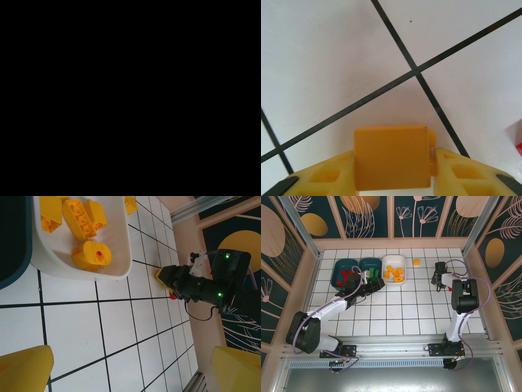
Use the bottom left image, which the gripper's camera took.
### Work out whether point (45, 364) or point (127, 349) is the more distant one.
point (127, 349)

### Depth reading at the white tray located at (118, 265) (centimeters)? Number only.
29.0

### Taking 100 cm as the threshold, is point (238, 342) beyond it from the camera?
no

### Based on this photo, what's the distance between point (93, 309) and point (14, 286) (centimeters)? Number only.
12.3

### Work out whether point (56, 323) or point (93, 309) is the more distant one.
point (93, 309)

### From this vantage point, how far off is point (167, 228) (centimeters)? Number only.
66.8

### Depth to point (14, 286), please. I need it in centimeters. Number only.
19.2

